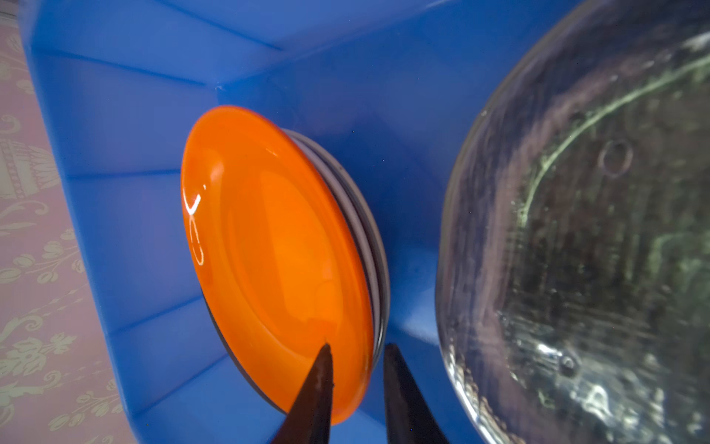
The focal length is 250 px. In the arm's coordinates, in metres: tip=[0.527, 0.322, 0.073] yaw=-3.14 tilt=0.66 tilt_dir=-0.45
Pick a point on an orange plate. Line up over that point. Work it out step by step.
Orange plate: at (272, 245)
Going straight down, the gripper lands at: (365, 350)
Error right in the image ≈ -0.081 m
Error up in the image ≈ 0.021 m
Image right, in the arm's axes = (cos(yaw), sin(yaw)) = (cos(-3.14), sin(-3.14)) = (-1.000, -0.002)
Image up, in the arm's axes = (-sin(yaw), cos(yaw)) = (0.002, -1.000)
Move = error right × image right + error up × image up = -0.081 × (-1.000, -0.002) + 0.021 × (0.002, -1.000) = (0.081, -0.021) m
Target = tip + move = (0.527, 0.322) + (0.081, -0.021) = (0.608, 0.301) m
Length of the move = √(0.081² + (-0.021)²) = 0.084 m
Lined up already (within 0.02 m)? 0.084 ≥ 0.02, so no
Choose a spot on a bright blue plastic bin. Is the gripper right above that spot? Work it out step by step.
Bright blue plastic bin: at (378, 76)
Going straight down, the gripper lands at: (365, 350)
Error right in the image ≈ -0.018 m (measured parallel to the ground, though from here the point appears right of the landing spot)
Error up in the image ≈ 0.107 m
Image right, in the arm's axes = (cos(yaw), sin(yaw)) = (cos(-3.14), sin(-3.14)) = (-1.000, -0.002)
Image up, in the arm's axes = (-sin(yaw), cos(yaw)) = (0.002, -1.000)
Move = error right × image right + error up × image up = -0.018 × (-1.000, -0.002) + 0.107 × (0.002, -1.000) = (0.018, -0.107) m
Target = tip + move = (0.527, 0.322) + (0.018, -0.107) = (0.545, 0.215) m
Length of the move = √(0.018² + (-0.107)²) = 0.109 m
Lined up (within 0.02 m)? 0.109 ≥ 0.02, so no
